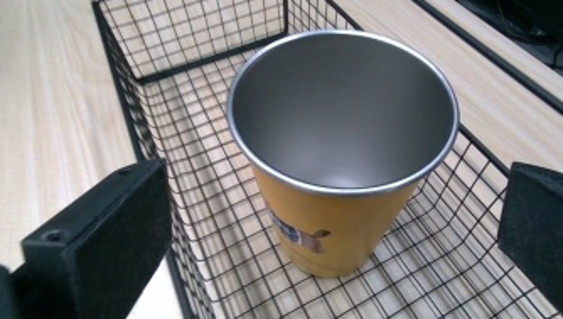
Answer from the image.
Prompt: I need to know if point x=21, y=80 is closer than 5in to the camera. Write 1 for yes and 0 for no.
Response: 0

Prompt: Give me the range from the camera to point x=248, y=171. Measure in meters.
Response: About 0.257m

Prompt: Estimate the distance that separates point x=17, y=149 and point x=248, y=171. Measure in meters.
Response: About 0.176m

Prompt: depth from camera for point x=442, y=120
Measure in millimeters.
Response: About 138mm

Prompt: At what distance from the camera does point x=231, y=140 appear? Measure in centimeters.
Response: About 27.4cm

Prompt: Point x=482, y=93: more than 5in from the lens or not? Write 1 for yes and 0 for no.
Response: 1

